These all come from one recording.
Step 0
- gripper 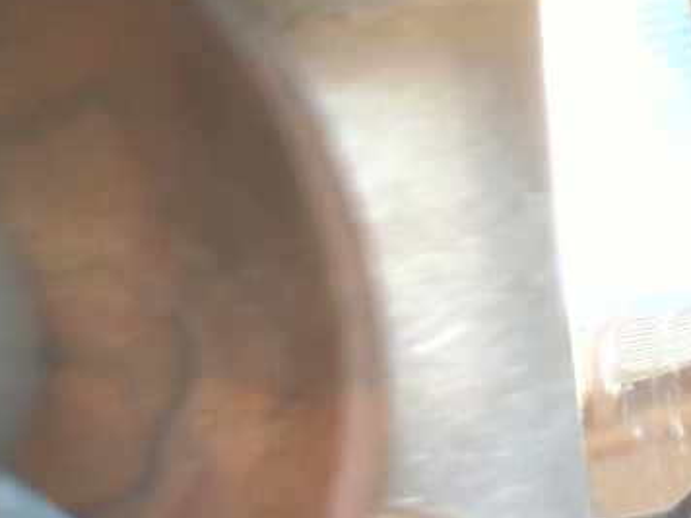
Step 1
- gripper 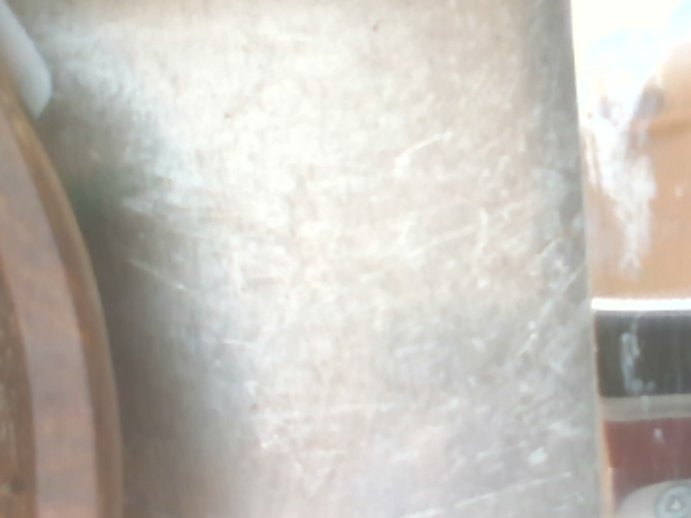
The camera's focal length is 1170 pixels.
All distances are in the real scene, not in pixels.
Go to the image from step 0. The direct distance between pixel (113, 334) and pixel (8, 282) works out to 0.031 m.
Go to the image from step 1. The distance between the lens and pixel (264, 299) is 0.181 m.
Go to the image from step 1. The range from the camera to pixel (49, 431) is 0.126 m.
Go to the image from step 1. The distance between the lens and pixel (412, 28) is 0.181 m.
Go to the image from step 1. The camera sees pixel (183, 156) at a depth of 0.182 m.
